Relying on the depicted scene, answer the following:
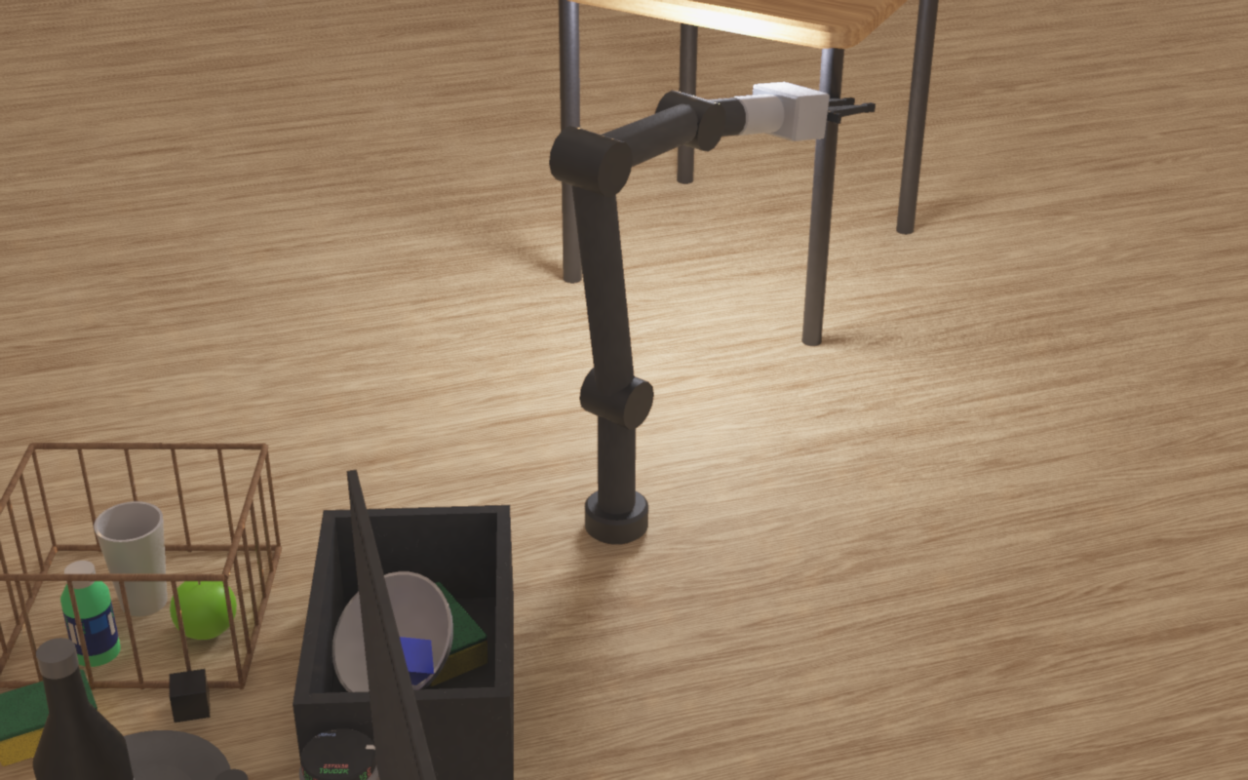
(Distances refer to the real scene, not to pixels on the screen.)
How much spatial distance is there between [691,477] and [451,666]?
0.451 m

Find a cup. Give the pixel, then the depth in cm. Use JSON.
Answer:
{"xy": [135, 553], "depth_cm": 179.0}

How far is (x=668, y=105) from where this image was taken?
1.932 metres

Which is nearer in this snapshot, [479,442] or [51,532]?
[51,532]

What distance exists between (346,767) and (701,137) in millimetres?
816

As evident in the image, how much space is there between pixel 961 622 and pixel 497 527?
51.7 centimetres

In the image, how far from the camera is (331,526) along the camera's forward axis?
5.864 feet

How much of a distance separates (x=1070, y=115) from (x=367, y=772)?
1.989 metres

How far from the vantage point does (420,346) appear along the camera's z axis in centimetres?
233.0

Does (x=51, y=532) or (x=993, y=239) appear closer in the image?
(x=51, y=532)

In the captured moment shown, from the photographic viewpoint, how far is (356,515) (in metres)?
1.251

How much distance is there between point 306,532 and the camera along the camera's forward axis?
1.974m

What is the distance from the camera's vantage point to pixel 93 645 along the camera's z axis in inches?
69.41

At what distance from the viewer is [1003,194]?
2.739m

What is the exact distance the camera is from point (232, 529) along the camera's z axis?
192.6cm

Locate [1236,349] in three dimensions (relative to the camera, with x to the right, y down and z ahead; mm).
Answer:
(846, -56, 2332)

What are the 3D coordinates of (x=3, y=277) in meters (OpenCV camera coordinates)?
(-0.914, -0.166, 2.491)
